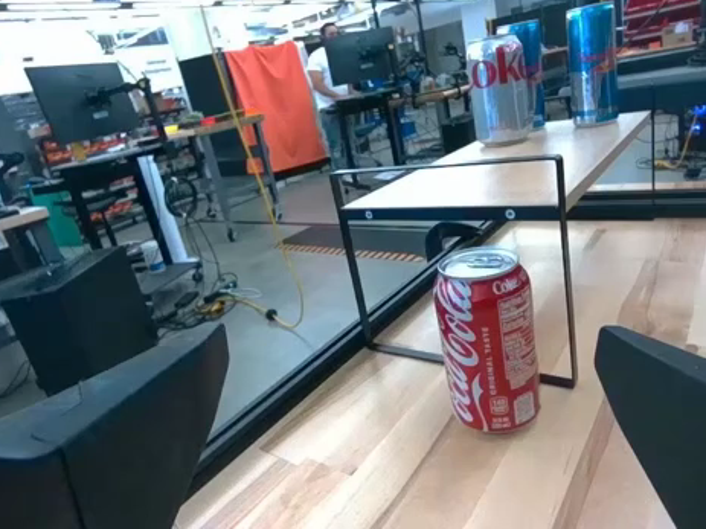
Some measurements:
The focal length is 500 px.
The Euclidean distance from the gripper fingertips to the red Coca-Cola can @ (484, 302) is 20.9 centimetres.
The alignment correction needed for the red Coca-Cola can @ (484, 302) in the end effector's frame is 6.1 centimetres to the right and 7.5 centimetres down.
